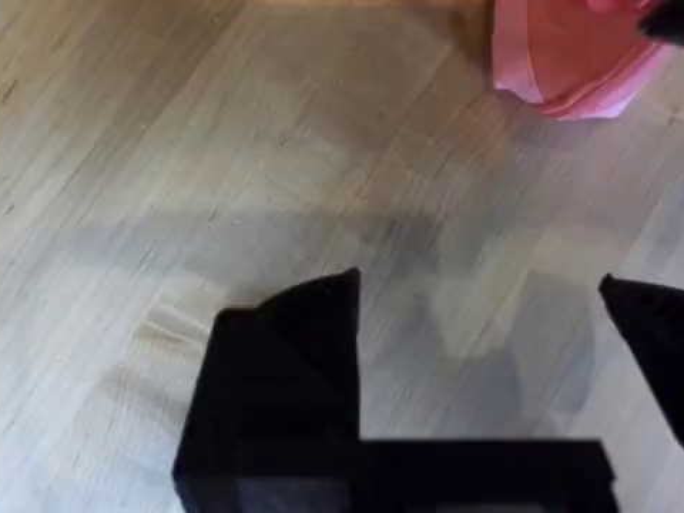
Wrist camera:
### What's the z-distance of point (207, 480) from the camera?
9.6cm

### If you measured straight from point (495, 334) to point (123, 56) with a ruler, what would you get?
21.7cm

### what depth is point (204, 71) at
24.5cm

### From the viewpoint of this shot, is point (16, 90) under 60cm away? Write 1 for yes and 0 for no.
1

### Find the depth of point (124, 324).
23.0cm

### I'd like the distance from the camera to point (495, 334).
25.2cm

